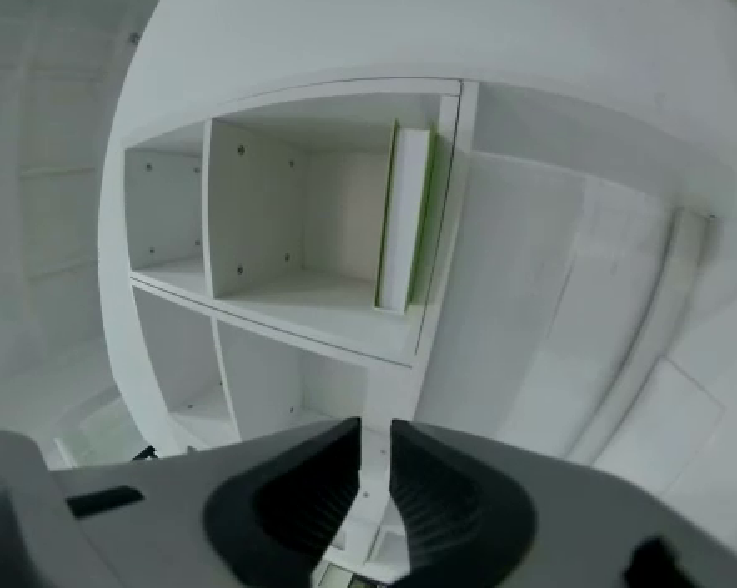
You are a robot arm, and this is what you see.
1. From this vantage point, how far off is the surface at (556, 303)?
About 0.416 m.
2. is the surface at (541, 325) more distant from the lens than the surface at (421, 437)
Yes.
3. which is deeper the surface at (159, 144) or the surface at (325, 97)
The surface at (159, 144).
4. Distance of the surface at (159, 144) relative to the surface at (517, 132)?
About 0.620 m.
